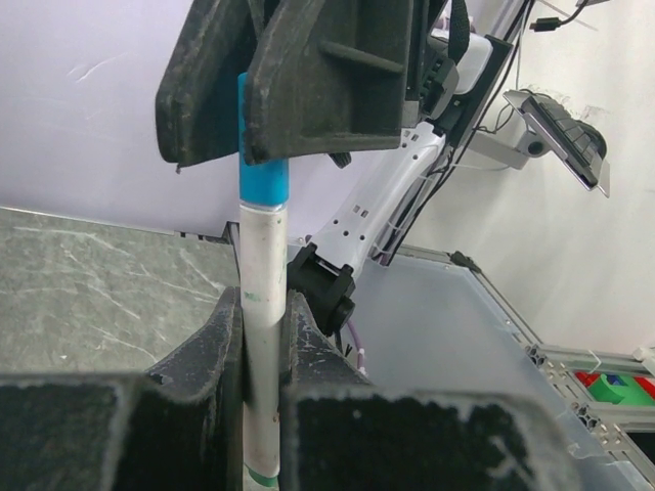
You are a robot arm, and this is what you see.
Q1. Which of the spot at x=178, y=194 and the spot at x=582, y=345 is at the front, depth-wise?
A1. the spot at x=178, y=194

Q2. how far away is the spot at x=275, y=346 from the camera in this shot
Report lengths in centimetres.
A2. approx. 9.5 cm

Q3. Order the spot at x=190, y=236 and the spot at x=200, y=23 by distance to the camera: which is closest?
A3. the spot at x=200, y=23

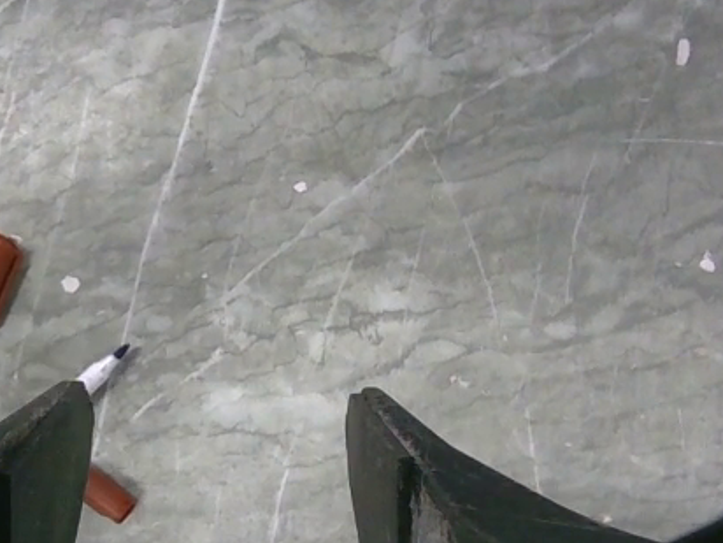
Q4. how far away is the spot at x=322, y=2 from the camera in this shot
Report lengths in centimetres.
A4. approx. 27.6 cm

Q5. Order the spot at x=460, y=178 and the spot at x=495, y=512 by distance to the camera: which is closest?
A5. the spot at x=495, y=512

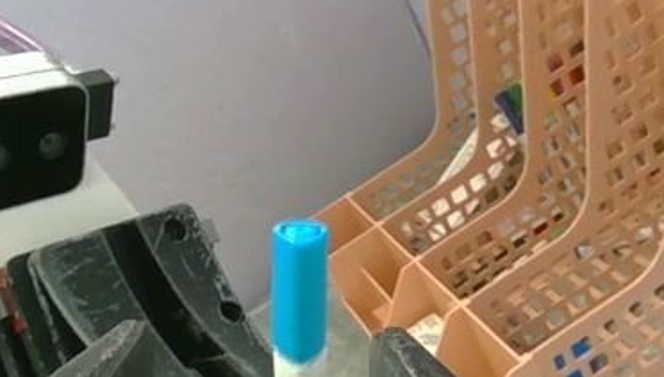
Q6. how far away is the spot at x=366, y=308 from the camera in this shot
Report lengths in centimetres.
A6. approx. 69.9 cm

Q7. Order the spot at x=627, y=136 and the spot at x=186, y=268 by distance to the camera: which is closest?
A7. the spot at x=186, y=268

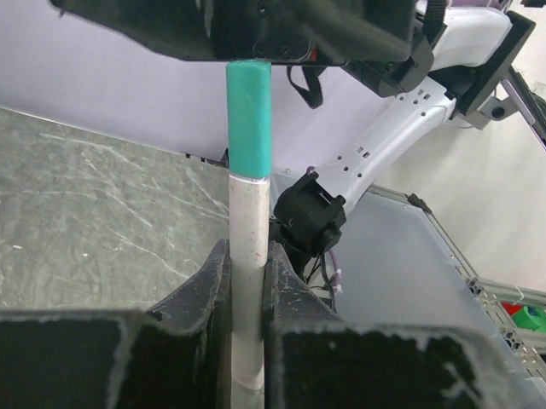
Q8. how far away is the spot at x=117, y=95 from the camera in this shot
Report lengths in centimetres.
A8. approx. 62.6 cm

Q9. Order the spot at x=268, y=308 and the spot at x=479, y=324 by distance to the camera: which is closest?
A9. the spot at x=268, y=308

